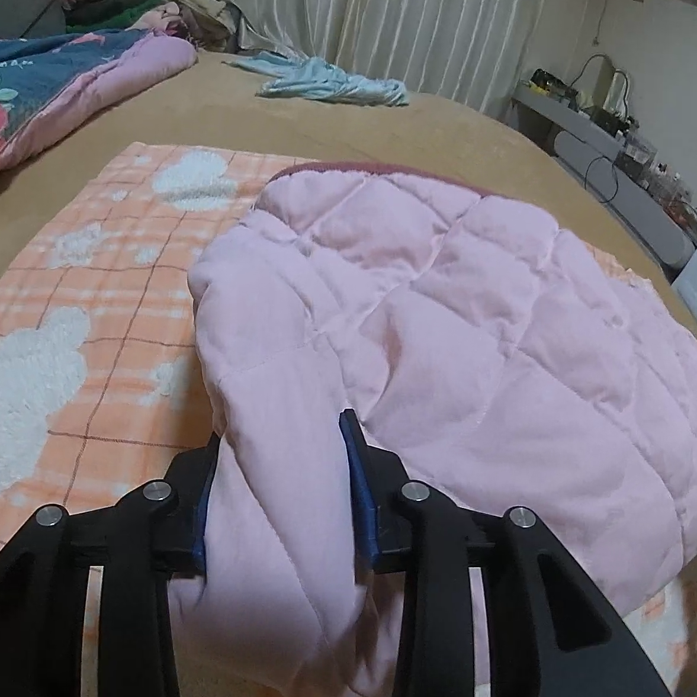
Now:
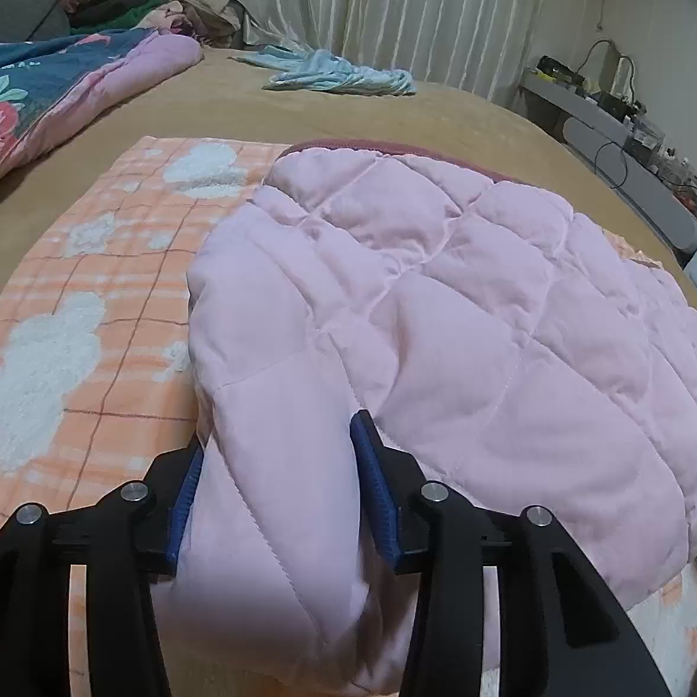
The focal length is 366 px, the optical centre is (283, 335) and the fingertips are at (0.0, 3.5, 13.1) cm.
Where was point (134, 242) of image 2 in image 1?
[121, 255]
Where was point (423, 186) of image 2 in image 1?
[411, 205]
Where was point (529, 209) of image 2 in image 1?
[516, 224]
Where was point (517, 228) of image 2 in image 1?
[504, 242]
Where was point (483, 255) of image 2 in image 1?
[470, 270]
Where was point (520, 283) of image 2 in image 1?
[506, 296]
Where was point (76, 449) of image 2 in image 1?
[61, 474]
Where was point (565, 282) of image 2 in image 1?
[550, 294]
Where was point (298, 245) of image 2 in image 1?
[293, 257]
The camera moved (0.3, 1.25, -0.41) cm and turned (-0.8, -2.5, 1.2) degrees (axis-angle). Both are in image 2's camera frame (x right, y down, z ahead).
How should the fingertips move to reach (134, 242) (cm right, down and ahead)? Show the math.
In image 1: (121, 255)
Lens distortion: too large to triangulate
Estimated depth ≈ 29.7 cm
Right of the camera ≈ -13.2 cm
Down from the camera ≈ -8.2 cm
Offset = (right, down, depth) − fingertips = (-13.2, -8.2, 29.7) − (0.0, 3.5, 13.1) = (-13.2, -11.7, 16.6) cm
Would closing now pinch that exact spot? no
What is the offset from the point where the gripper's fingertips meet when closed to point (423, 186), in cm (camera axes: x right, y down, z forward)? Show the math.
In image 1: (411, 205)
Lens distortion: too large to triangulate
Estimated depth ≈ 19.7 cm
Right of the camera ≈ 8.5 cm
Down from the camera ≈ -9.0 cm
Offset = (right, down, depth) − fingertips = (8.5, -9.0, 19.7) − (0.0, 3.5, 13.1) = (8.5, -12.5, 6.6) cm
Would closing now pinch that exact spot? no
